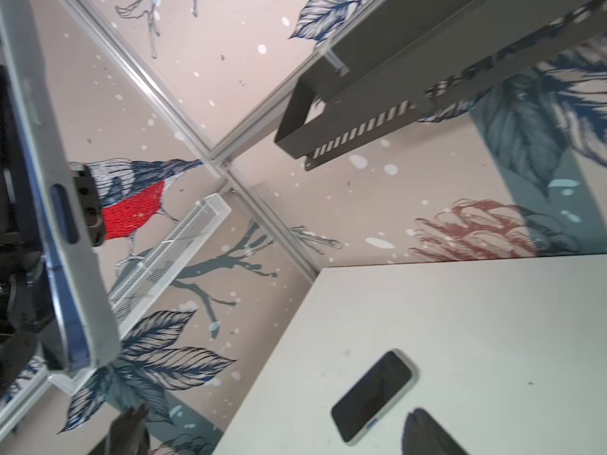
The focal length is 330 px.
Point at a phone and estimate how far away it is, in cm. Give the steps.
Location: (390, 377)
Opposite edges: (338, 430), (407, 360)
Size in the image = √((407 − 338)² + (430 − 360)²) = 98 px
Real size ≈ 15.2 cm
Depth = focal length × real size / size in the image = 330 × 15.2 / 98 = 51.2 cm
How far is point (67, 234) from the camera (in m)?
0.117
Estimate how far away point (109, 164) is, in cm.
72.9
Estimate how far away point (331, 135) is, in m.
0.376
